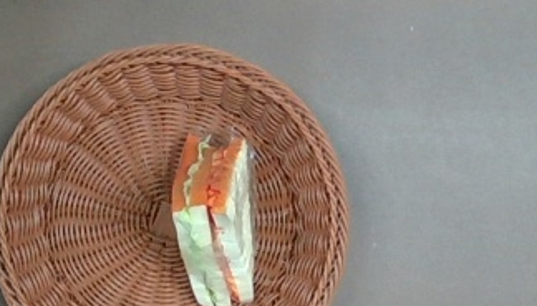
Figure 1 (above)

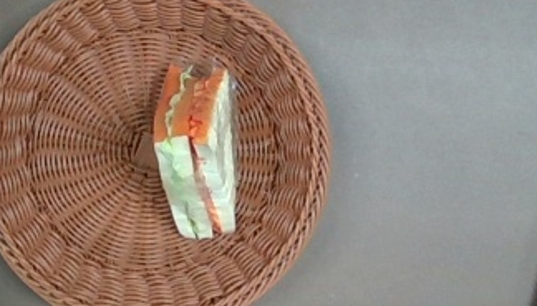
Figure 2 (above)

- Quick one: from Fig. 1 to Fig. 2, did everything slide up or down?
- Up.
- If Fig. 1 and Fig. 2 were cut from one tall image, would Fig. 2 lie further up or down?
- Down.
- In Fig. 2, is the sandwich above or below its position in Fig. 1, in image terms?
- Above.
